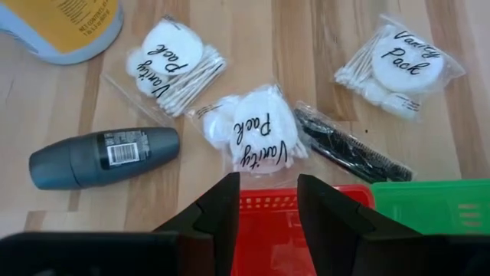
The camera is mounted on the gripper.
Once the picture is given a quarter turn to the right, is the vanity packet at column 254, row 128 positioned higher or lower than the sleeve at column 351, row 144?
A. higher
B. lower
A. higher
If the photo is rotated 180 degrees, on which side of the grey roll-on at column 103, row 156 does the sleeve at column 351, row 144 appear, left or right?
A. left
B. right
A. left
Suppose the grey roll-on at column 103, row 156 and a cup placed at the exact middle of the image trade positions. Which way does the cup travel, right or left?
A. left
B. right
A. left
